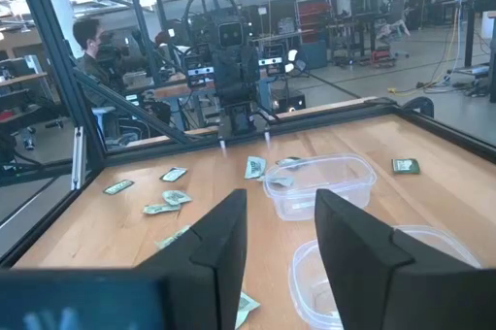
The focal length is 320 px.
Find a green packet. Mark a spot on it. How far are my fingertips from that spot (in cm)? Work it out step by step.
Where the fingertips would meet: pixel (286, 208), depth ≈ 10.9 cm
Green packet: pixel (405, 165), depth ≈ 50.7 cm
Forward = object depth - fingertip depth = 50.7 - 10.9 = 39.8 cm
Right of the fingertips ≈ 22.9 cm
Down from the fingertips ≈ -0.1 cm
Distance = √(forward² + right² + down²) = √(39.8² + 22.9² + (-0.1)²) = 45.9 cm
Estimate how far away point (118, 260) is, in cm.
40.5
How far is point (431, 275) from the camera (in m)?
0.052
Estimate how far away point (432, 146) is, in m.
0.559
